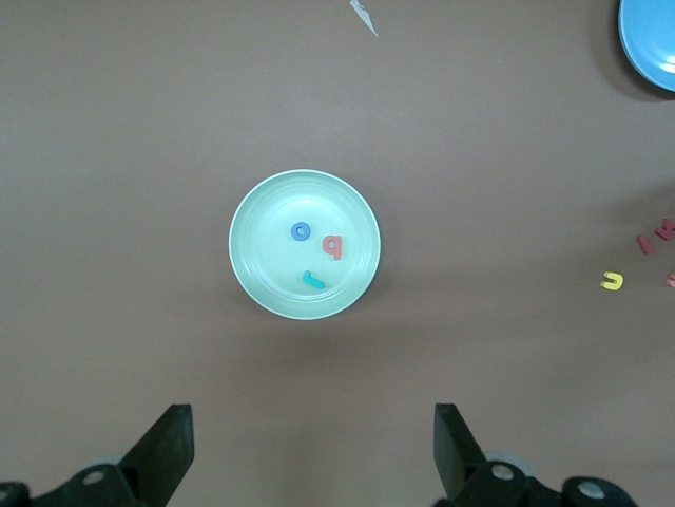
Operator: Could you check if the green plate near (252, 210) is closer to the camera than 73cm?
a: No
b: Yes
Robot: b
Operator: Please determine how far apart the spot at pixel (529, 72) and the green plate near (252, 210) are.
a: 58.4cm
b: 40.1cm
c: 85.1cm
Robot: b
Operator: How far back from the lens is the spot at pixel (195, 173)?
a: 108.8cm
b: 54.0cm
Robot: b
Operator: Please give distance of the spot at pixel (116, 277) from the spot at pixel (146, 199).
a: 11.8cm
b: 7.8cm
Robot: a
Operator: Now find how far the spot at pixel (111, 406) is from the spot at pixel (580, 275).
a: 69.8cm
b: 126.1cm
Robot: a
Operator: Does the gap between the lens and the spot at pixel (111, 406) exceed 30cm?
a: No
b: Yes
Robot: b
